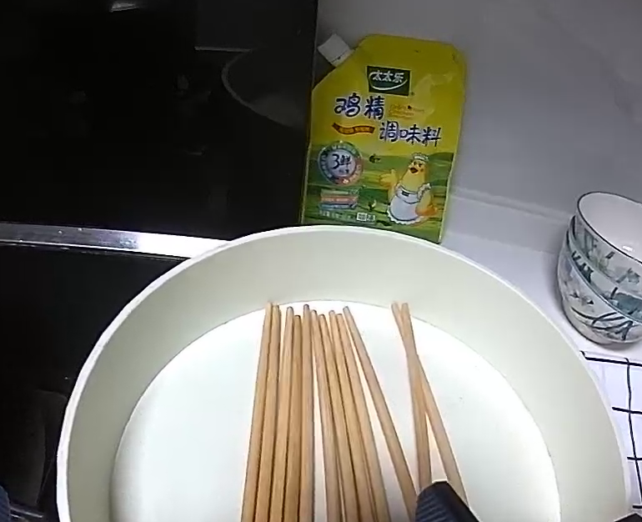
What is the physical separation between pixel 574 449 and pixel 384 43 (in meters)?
0.313

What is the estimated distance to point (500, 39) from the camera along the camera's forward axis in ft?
1.216

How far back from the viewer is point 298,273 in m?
0.332

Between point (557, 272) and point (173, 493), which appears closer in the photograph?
point (173, 493)

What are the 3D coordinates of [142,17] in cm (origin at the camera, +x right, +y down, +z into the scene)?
(-10.4, -16.1, 28.8)

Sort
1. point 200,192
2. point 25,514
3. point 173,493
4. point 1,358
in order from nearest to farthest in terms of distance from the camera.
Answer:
point 25,514 < point 173,493 < point 1,358 < point 200,192

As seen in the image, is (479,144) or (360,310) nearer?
(360,310)

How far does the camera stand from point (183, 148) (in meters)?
0.351

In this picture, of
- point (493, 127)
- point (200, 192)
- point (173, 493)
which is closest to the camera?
point (173, 493)

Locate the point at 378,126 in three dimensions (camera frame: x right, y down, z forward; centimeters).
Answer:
(4.9, -10.9, 40.5)

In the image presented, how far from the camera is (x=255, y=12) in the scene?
0.288 meters

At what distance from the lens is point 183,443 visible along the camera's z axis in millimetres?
259

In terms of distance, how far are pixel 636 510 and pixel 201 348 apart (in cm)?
33.7

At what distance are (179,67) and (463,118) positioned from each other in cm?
23.6

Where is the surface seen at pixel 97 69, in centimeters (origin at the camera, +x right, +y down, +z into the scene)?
(-14.5, -13.7, 31.0)

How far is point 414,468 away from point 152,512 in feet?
0.485

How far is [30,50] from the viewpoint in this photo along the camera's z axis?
0.977 ft

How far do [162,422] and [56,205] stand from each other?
223 mm

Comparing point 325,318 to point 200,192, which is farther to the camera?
point 200,192

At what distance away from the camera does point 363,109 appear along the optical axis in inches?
15.50

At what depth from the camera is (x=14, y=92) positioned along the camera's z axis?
1.039ft

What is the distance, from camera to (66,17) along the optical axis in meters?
0.284

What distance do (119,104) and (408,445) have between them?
0.958 ft
